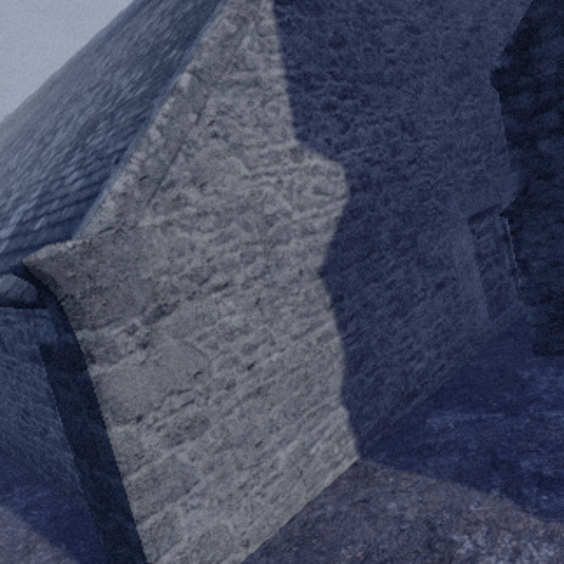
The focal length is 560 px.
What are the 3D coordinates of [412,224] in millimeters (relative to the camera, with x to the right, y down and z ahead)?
(1875, -844, 7740)

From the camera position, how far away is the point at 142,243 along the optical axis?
5020 mm

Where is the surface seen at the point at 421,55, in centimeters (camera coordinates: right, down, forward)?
(215, -350, 809)

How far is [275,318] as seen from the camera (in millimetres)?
6000

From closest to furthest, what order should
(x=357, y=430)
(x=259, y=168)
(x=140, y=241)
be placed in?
(x=140, y=241), (x=259, y=168), (x=357, y=430)

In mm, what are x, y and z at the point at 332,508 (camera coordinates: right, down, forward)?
(553, 2293, 6020)

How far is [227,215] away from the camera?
563 centimetres

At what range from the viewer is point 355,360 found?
681cm

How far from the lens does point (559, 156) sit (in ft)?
22.9

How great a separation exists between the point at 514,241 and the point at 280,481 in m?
4.50

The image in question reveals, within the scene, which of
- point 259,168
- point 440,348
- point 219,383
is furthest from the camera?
point 440,348

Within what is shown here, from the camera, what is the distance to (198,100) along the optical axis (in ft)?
17.8

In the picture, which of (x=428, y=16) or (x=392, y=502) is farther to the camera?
(x=428, y=16)

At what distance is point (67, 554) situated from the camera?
22.1 feet

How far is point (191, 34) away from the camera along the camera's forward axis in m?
7.30

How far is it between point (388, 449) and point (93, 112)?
23.1 feet

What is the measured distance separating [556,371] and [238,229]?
15.7 ft

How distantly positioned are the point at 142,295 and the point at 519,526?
12.6 feet

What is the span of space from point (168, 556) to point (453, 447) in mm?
3181

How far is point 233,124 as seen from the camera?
570 cm

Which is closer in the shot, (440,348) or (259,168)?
(259,168)

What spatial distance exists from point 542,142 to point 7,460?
9815mm
